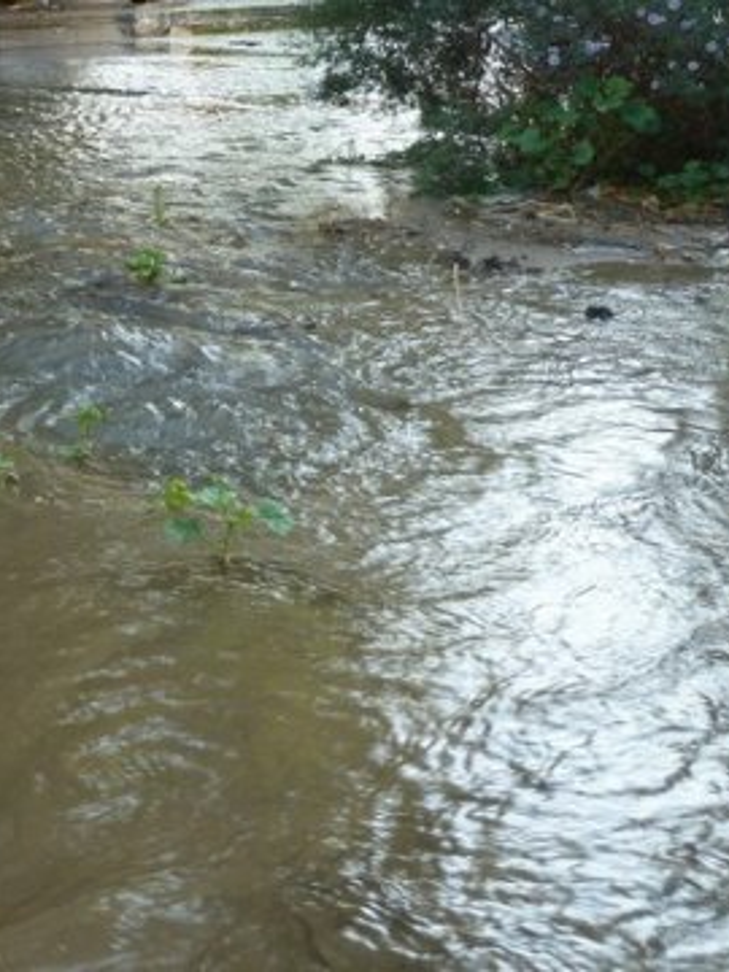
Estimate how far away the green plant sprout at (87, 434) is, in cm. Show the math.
Endpoints: (94, 403), (74, 463)
True size ≈ 16.9 cm
Size in pixels = √((94 - 74)² + (463 - 403)²) = 63 px
Focal length ≈ 1440 px
Distance = focal length × true size / size in pixels = 1440 × 16.9 / 63 = 386.3 cm
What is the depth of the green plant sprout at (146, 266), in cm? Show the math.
Endpoints: (125, 264), (167, 264)
True size ≈ 15.7 cm
Size in pixels = 167 - 125 = 42 px
Distance = focal length × true size / size in pixels = 1440 × 15.7 / 42 = 538.3 cm
